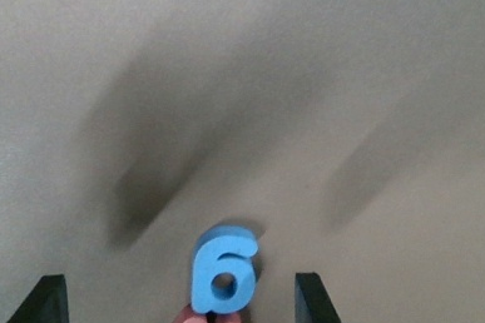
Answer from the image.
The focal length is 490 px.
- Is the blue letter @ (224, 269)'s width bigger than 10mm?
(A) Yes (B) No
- A
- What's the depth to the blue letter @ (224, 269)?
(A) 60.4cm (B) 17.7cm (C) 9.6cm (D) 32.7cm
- B
